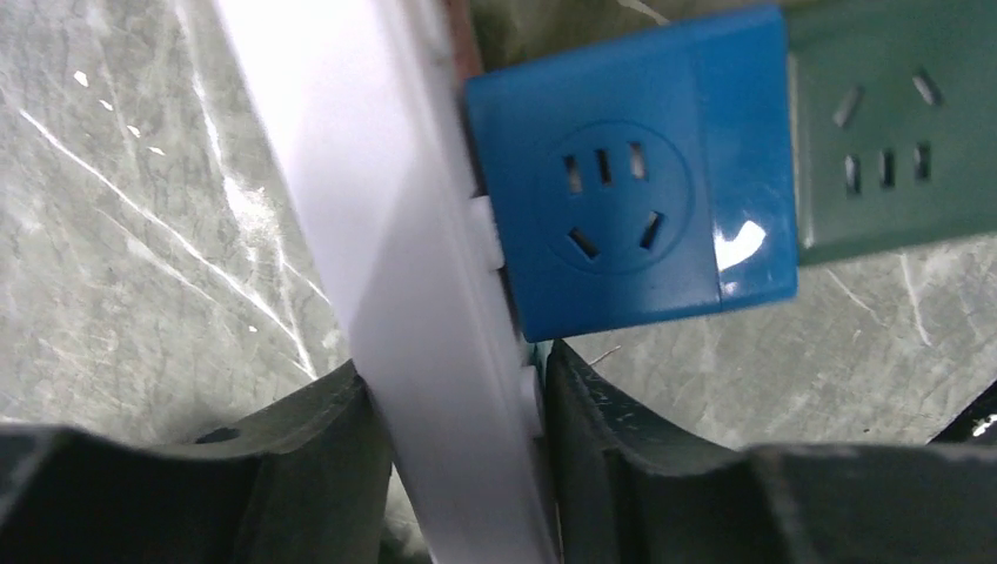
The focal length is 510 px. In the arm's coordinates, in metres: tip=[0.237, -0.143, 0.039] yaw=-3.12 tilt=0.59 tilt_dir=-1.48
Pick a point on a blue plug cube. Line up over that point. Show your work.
Blue plug cube: pixel (631, 128)
Where the gripper would land: (476, 344)
Error right in the picture ≈ 0.032 m
Error up in the picture ≈ 0.060 m
Picture right, in the arm's axes = (cos(yaw), sin(yaw)) = (cos(-3.12), sin(-3.12)) = (-1.000, -0.022)
Picture up, in the arm's axes = (-sin(yaw), cos(yaw)) = (0.022, -1.000)
Move = error right × picture right + error up × picture up = 0.032 × (-1.000, -0.022) + 0.060 × (0.022, -1.000) = (-0.031, -0.061) m
Goal = tip + move = (0.237, -0.143) + (-0.031, -0.061) = (0.206, -0.204) m
Distance to move = √((-0.031)² + (-0.061)²) = 0.068 m
Lined up already (within 0.02 m)? 0.068 ≥ 0.02, so no
